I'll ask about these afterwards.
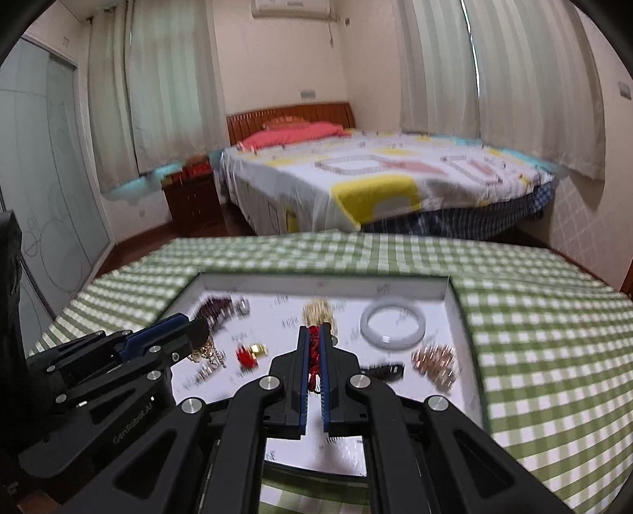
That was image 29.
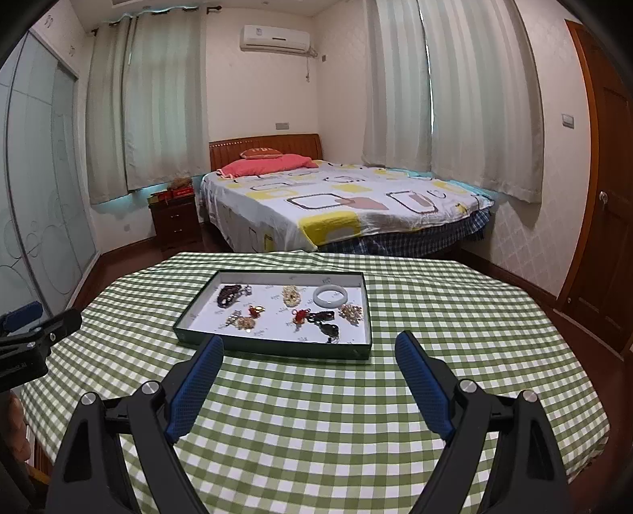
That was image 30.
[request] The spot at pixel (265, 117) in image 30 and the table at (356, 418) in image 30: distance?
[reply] Straight line: 297 cm.
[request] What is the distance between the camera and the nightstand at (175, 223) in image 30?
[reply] Around 203 cm.
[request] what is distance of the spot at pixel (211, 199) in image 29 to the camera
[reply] 198 cm from the camera.
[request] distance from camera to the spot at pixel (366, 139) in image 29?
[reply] Roughly 162 cm from the viewpoint.
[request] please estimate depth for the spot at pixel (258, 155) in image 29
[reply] Around 142 cm.
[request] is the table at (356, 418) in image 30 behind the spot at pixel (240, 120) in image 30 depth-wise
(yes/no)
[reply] No.
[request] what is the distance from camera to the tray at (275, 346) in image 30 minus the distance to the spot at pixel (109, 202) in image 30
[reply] My estimate is -148 cm.
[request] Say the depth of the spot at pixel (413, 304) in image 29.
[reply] Roughly 26 cm.
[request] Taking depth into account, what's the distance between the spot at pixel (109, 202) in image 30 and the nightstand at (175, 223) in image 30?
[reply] Estimated: 87 cm.
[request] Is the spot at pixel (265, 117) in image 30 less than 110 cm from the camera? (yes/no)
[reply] No.
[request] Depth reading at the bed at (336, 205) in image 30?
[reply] The depth is 90 cm.
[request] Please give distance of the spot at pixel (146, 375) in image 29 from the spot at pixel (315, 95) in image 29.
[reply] That's roughly 290 cm.
